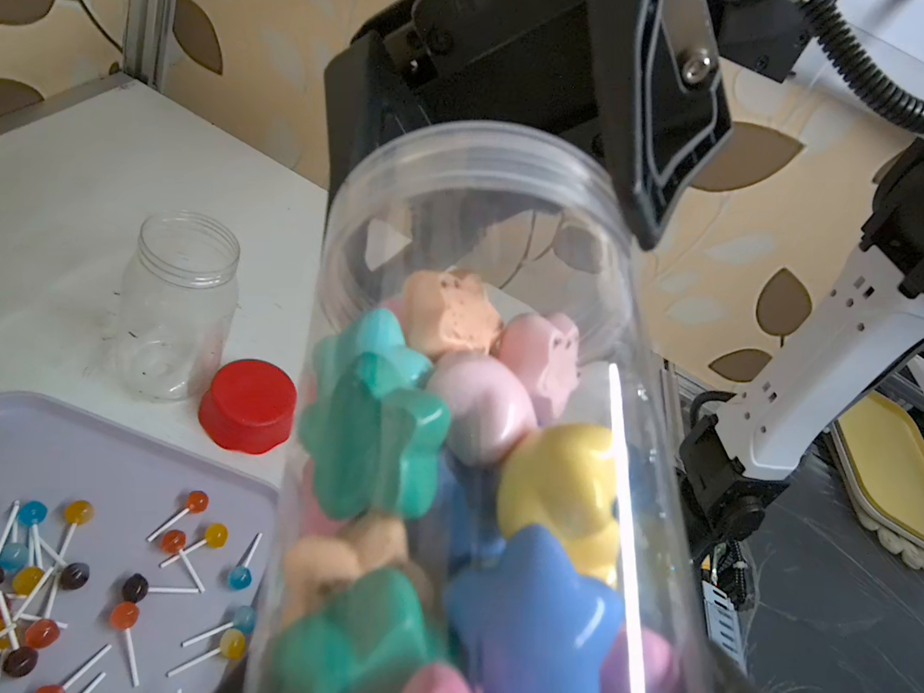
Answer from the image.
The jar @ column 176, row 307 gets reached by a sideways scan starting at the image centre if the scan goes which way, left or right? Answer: left
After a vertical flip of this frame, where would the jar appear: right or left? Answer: left
